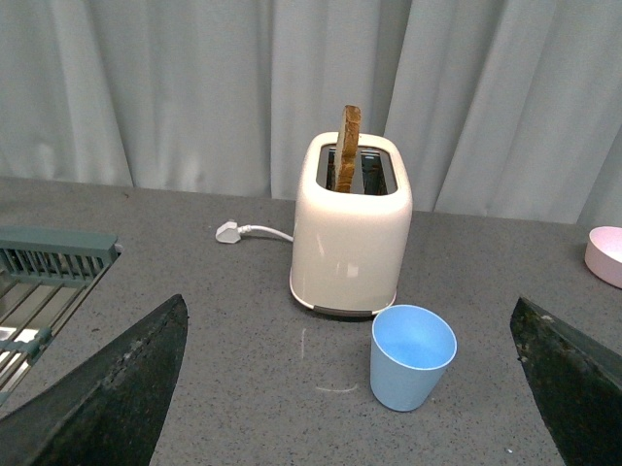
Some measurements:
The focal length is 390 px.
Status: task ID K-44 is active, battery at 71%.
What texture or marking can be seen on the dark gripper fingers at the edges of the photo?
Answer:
Fine diagonal ridges
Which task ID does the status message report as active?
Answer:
The active task ID is K-44.
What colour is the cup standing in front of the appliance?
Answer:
The cup is light blue.
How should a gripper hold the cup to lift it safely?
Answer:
Grip its sides gently, keeping it upright
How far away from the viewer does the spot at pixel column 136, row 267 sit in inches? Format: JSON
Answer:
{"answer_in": 21.6}
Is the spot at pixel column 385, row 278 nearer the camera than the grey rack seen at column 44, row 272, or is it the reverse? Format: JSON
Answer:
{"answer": "spot at pixel column 385, row 278"}
